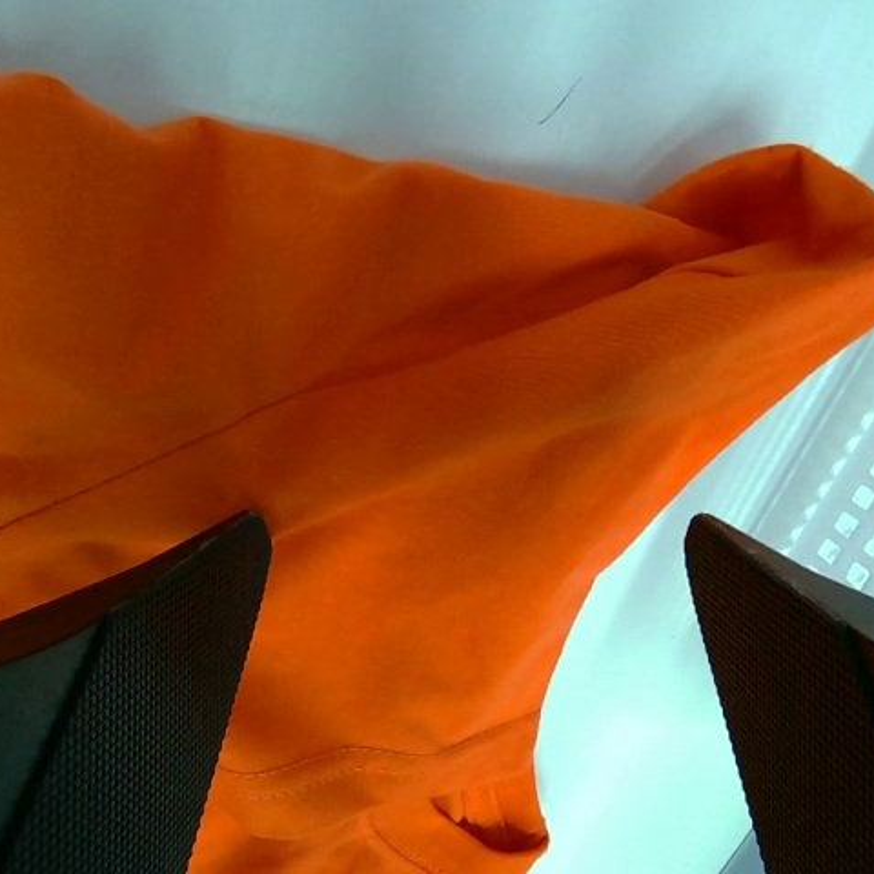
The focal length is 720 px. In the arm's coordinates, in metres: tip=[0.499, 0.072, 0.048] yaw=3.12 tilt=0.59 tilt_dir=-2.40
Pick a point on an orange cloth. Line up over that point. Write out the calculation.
Orange cloth: pixel (177, 326)
Spot straight below the gripper: (450, 496)
Offset right in the picture ≈ -0.049 m
Offset up in the picture ≈ 0.043 m
Picture right, in the arm's axes = (cos(yaw), sin(yaw)) = (cos(3.12), sin(3.12)) = (-1.000, 0.022)
Picture up, in the arm's axes = (-sin(yaw), cos(yaw)) = (-0.022, -1.000)
Move = offset right × picture right + offset up × picture up = -0.049 × (-1.000, 0.022) + 0.043 × (-0.022, -1.000) = (0.048, -0.044) m
Target = tip + move = (0.499, 0.072) + (0.048, -0.044) = (0.547, 0.028) m
Length of the move = √(0.048² + (-0.044)²) = 0.065 m
Already lined up (within 0.02 m)? 0.065 ≥ 0.02, so no
